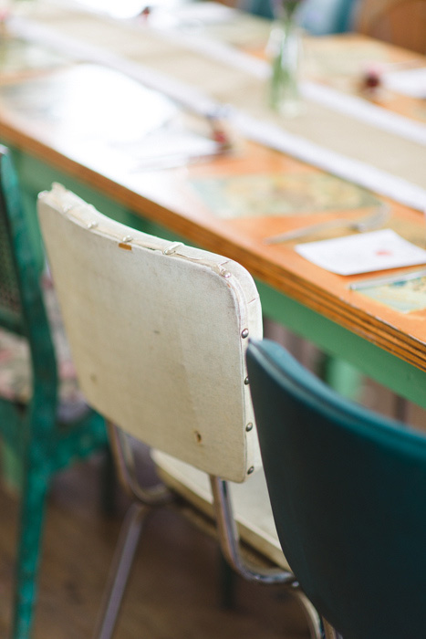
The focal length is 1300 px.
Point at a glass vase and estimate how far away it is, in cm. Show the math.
Pixel: (285, 68)
Opposite edges: (285, 17), (286, 116)
Apparent size = √((286 - 285)² + (116 - 17)²) = 99 px
Actual size ≈ 17.9 cm
Distance = focal length · actual size / apparent size = 1300 · 17.9 / 99 = 235.1 cm
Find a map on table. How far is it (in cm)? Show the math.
Pixel: (280, 194)
Opposite edges: (198, 194), (379, 200)
Apparent size = √((379 - 198)² + (200 - 194)²) = 181 px
Actual size ≈ 27.1 cm
Distance = focal length · actual size / apparent size = 1300 · 27.1 / 181 = 194.6 cm
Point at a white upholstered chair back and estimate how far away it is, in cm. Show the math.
Pixel: (156, 335)
Opposite edges: (55, 184), (249, 472)
Apparent size = √((249 - 55)² + (472 - 184)²) = 347 px
Actual size ≈ 40.7 cm
Distance = focal length · actual size / apparent size = 1300 · 40.7 / 347 = 152.5 cm
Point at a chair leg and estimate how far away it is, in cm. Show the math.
Pixel: (120, 570)
Opposite edges: (102, 637), (139, 504)
Apparent size = √((139 - 102)² + (637 - 504)²) = 138 px
Actual size ≈ 19.4 cm
Distance = focal length · actual size / apparent size = 1300 · 19.4 / 138 = 182.8 cm
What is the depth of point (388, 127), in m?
2.322
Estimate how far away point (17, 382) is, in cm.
196.2
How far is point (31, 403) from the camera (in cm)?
187.6
